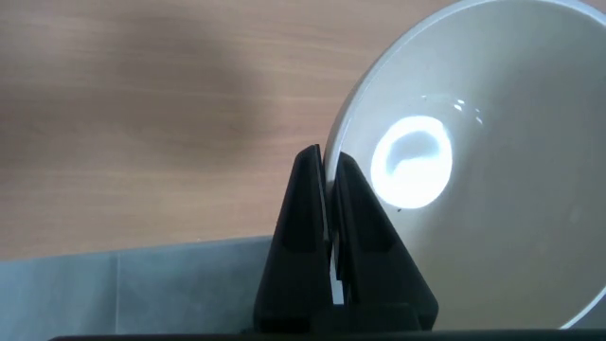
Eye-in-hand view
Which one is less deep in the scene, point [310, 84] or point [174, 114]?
point [174, 114]

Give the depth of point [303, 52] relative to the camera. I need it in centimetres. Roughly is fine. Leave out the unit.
37

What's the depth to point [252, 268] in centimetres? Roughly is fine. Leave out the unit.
102

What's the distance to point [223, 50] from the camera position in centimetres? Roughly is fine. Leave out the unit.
33

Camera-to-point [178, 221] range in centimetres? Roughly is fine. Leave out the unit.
30

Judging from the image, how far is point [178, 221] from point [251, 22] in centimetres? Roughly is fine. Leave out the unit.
23

